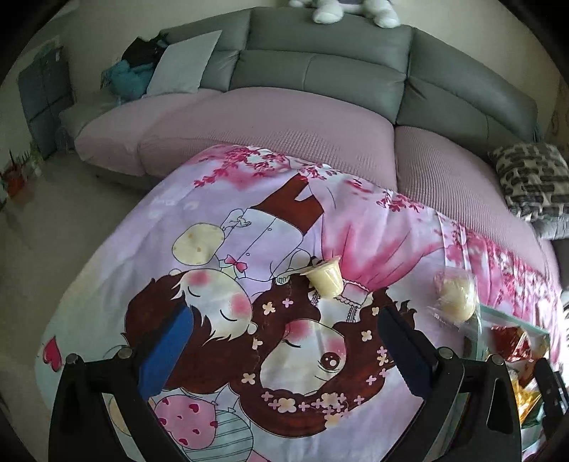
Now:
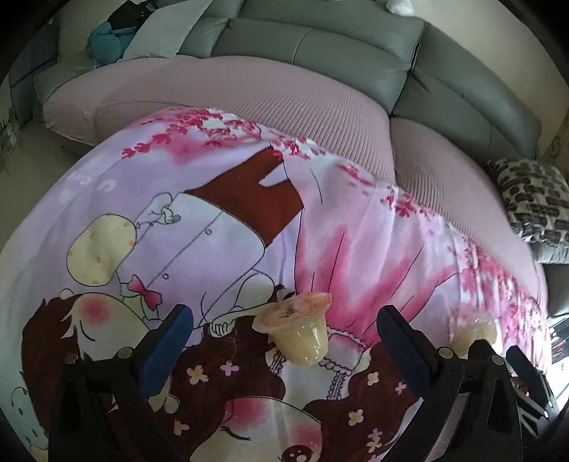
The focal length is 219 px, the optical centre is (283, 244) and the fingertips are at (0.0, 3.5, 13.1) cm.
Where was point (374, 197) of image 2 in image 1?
[371, 201]
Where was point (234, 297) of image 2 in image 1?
[288, 263]
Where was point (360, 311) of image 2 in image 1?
[364, 270]
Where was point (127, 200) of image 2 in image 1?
[210, 214]
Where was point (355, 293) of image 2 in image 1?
[360, 260]
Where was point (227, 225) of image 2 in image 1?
[280, 225]
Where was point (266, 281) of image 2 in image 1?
[306, 254]
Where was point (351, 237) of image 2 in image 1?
[355, 227]
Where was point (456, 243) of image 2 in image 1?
[443, 227]
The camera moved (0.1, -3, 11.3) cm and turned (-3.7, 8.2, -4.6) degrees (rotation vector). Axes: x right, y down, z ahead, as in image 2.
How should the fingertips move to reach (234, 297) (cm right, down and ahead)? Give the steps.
In image 1: (288, 263)
Lens distortion: small
Without the rotation = (288, 263) rotated by (3.7, -8.2, 4.6) degrees = (256, 248)
Disparity in y = 248 - 297 = -49 px
Pixels from centre = 248 - 244 = 4 px
Depth = (focal length · move down - pixels from centre · move ahead) / disparity = (219 · (-3) - 4 · 11.3) / (-49) = (-657 - 45.2) / (-49) = -702.2 / (-49) = 14.3 cm
Right of the camera ≈ -3.3 cm
Down from the camera ≈ 3.6 cm
Offset = (right, down, depth) - fingertips = (-3.3, 3.6, 14.3) - (0.0, 3.5, 13.1) = (-3.3, 0.1, 1.2) cm
Would the fingertips close on that exact spot? maybe
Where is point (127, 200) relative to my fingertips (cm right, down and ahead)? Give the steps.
In image 1: (210, 214)
Lens distortion: too large to triangulate
Depth ≈ 14.8 cm
Right of the camera ≈ -13.2 cm
Down from the camera ≈ -3.7 cm
Offset = (right, down, depth) - fingertips = (-13.2, -3.7, 14.8) - (0.0, 3.5, 13.1) = (-13.2, -7.2, 1.7) cm
Would the fingertips close on that exact spot? no
